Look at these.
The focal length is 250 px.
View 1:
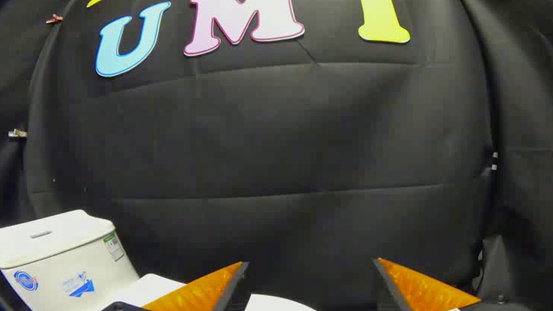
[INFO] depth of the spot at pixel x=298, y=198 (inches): 25.3
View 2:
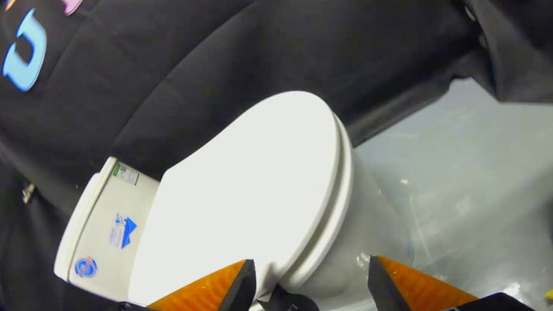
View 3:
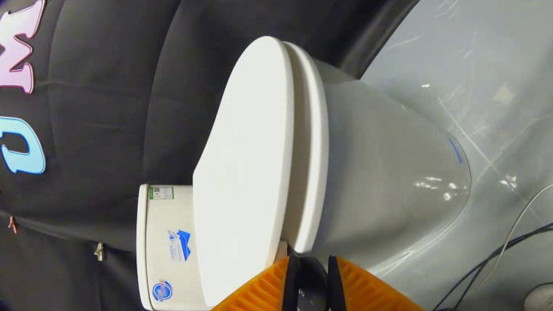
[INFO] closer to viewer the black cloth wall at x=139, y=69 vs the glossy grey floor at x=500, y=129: glossy grey floor
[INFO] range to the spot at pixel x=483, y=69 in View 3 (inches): 15.5
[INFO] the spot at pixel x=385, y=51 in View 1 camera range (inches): 23.0
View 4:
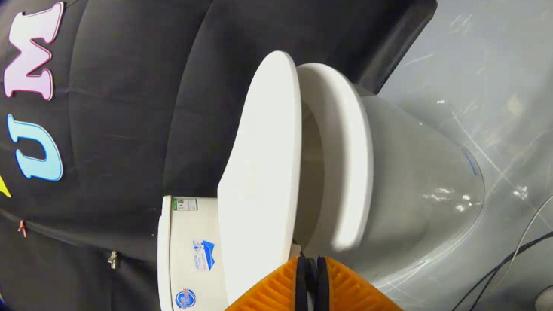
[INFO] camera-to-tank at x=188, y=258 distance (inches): 19.5
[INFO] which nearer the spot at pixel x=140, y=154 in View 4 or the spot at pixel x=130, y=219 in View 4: spot at pixel x=140, y=154 in View 4
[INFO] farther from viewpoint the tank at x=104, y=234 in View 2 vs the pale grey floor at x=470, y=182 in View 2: pale grey floor
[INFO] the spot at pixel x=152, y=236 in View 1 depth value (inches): 28.0
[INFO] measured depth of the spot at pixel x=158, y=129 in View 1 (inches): 26.9
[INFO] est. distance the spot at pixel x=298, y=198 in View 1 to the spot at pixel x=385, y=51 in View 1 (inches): 20.8
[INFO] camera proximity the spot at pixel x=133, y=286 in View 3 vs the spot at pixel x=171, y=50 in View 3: spot at pixel x=171, y=50 in View 3
